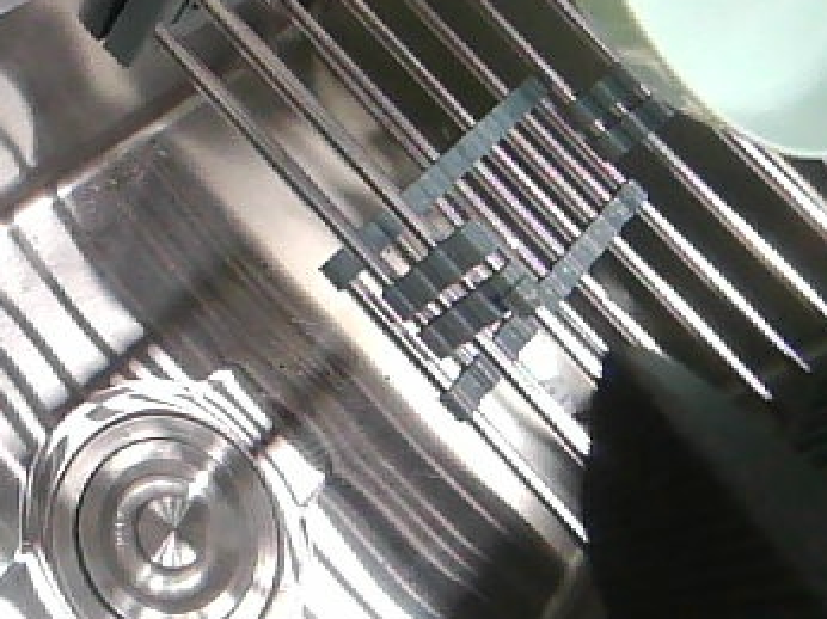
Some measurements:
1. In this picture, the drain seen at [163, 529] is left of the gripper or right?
left
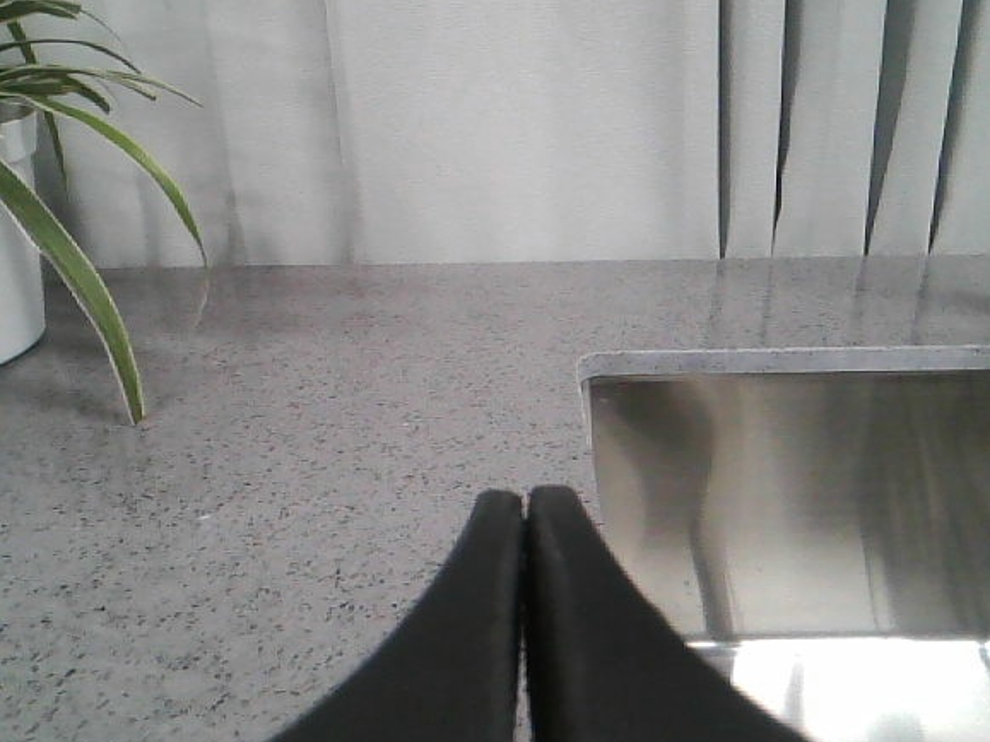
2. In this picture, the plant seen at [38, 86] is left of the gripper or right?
left
